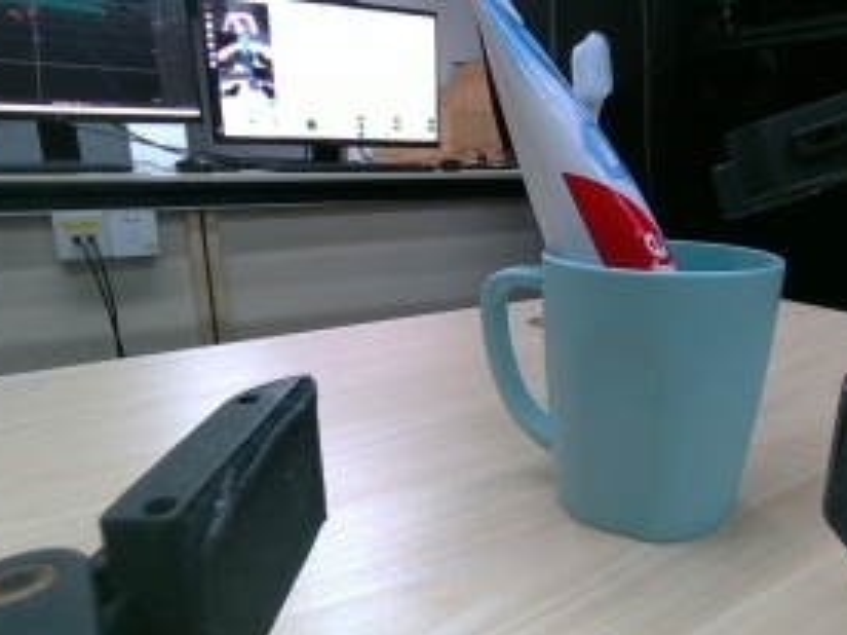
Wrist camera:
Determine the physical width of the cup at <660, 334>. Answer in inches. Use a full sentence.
To fit around the cup at <660, 334>, the fingers should spread 4.1 in.
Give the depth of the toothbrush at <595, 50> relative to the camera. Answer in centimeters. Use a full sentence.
The toothbrush at <595, 50> sits 29.9 cm from the camera.
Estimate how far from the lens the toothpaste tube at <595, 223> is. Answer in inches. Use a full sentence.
The distance from the camera to the toothpaste tube at <595, 223> is 9.4 in.
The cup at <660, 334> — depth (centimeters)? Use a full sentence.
The depth of the cup at <660, 334> is 22.3 cm.
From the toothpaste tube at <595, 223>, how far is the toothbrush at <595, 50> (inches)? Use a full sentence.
The vector from the toothpaste tube at <595, 223> to the toothbrush at <595, 50> has a length of 4.3 in.
